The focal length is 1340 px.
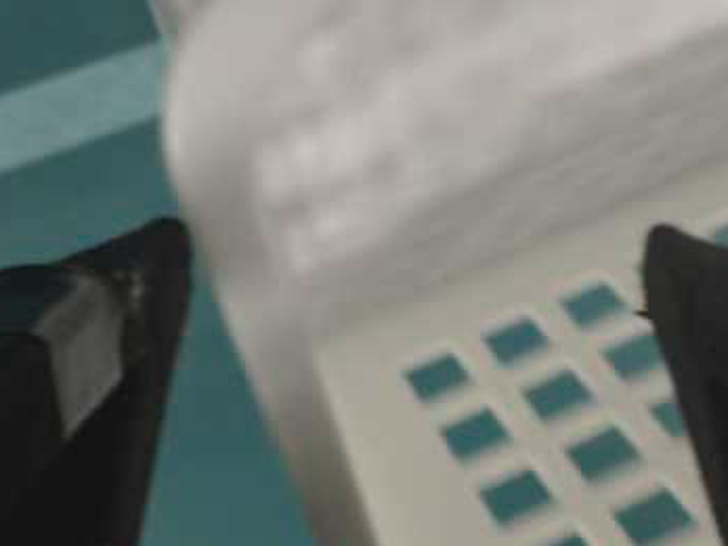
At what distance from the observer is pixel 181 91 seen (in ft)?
0.301

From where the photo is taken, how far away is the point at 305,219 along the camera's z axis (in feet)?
0.783

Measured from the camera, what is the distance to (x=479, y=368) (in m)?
0.243

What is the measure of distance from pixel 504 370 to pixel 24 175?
0.294 feet

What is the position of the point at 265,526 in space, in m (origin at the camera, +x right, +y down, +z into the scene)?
(-0.020, 0.051, 0.273)

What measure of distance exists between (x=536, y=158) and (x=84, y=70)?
8.5cm

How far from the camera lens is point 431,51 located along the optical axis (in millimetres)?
231

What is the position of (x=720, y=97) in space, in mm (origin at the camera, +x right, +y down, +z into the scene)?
(70, -34, 258)

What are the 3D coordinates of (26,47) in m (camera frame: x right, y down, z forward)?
(-0.052, -0.035, 0.208)

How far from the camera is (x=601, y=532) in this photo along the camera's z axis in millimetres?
213

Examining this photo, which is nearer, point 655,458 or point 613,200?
point 655,458

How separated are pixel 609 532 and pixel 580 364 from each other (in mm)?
37

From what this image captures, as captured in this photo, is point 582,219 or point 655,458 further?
point 582,219

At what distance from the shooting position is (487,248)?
256mm

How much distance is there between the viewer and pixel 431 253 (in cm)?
25.2

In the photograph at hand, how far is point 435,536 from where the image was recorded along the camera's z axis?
22.1 cm

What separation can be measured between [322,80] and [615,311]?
70 mm

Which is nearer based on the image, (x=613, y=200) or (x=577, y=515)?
(x=577, y=515)

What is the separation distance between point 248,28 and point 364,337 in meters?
0.165

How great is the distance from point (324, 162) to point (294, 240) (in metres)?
0.016

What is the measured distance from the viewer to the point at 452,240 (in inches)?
9.94
